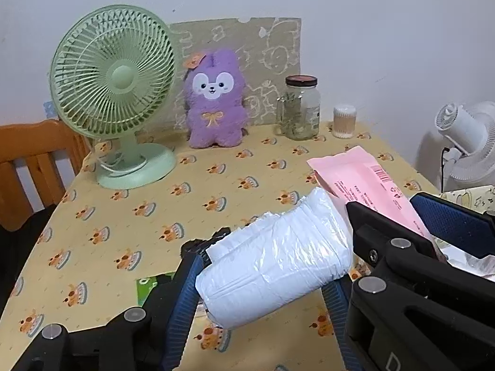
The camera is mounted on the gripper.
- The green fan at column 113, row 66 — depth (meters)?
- around 0.356 meters
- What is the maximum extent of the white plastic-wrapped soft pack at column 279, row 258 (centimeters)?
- around 5.8 centimeters
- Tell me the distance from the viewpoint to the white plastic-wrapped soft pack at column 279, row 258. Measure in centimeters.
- around 9.8 centimeters
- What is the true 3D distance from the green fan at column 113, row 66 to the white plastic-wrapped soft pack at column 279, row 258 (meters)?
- around 0.388 meters
